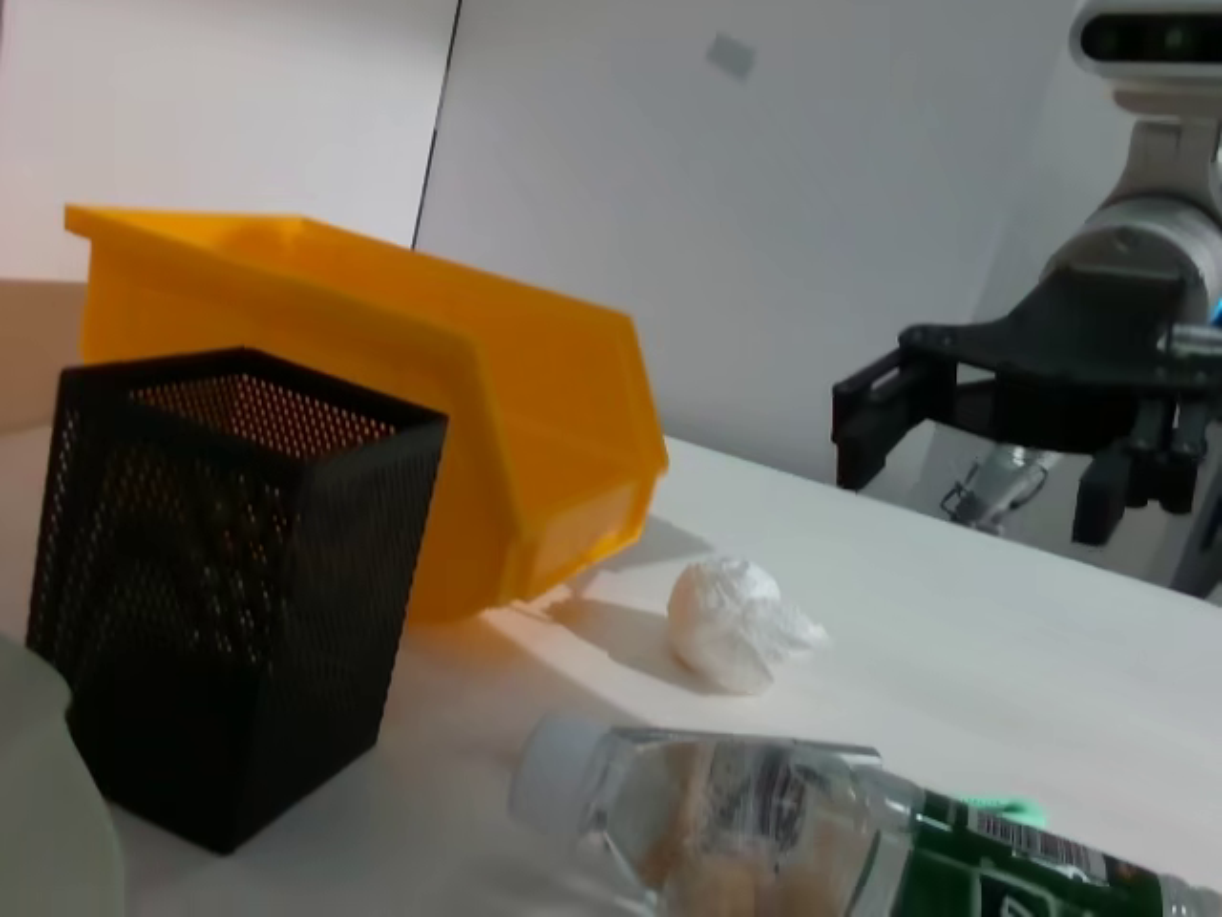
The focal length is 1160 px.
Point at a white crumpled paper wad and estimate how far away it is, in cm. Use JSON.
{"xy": [737, 621], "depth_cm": 43.4}
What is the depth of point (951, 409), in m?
0.395
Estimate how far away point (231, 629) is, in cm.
27.8
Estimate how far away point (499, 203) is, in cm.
83.9
